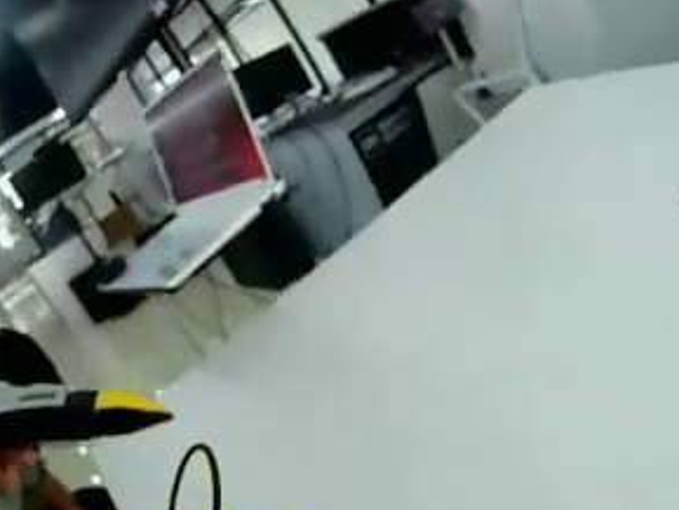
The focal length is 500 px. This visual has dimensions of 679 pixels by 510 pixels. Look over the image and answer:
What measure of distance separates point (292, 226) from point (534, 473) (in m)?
2.322

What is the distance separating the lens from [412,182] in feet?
7.812

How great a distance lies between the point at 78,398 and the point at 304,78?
2813mm

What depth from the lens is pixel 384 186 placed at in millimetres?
2278

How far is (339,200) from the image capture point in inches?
92.77

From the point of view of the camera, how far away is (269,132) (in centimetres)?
253.2

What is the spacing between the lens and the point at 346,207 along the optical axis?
235.5 centimetres

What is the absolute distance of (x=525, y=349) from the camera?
0.391m

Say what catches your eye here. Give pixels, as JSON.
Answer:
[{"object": "ring", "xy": [191, 490]}]

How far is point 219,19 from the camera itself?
430.4cm

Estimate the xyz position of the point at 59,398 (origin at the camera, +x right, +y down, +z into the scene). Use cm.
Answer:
(-16.8, 9.0, 26.0)

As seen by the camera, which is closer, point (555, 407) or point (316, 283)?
point (555, 407)

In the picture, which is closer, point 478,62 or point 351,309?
point 351,309

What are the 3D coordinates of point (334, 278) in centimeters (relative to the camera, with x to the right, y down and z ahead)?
(-0.6, 3.2, 67.3)

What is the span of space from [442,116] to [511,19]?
0.610m

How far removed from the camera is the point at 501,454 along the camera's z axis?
0.309 metres

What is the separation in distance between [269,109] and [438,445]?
2.601 meters

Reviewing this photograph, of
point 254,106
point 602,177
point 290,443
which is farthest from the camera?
point 254,106
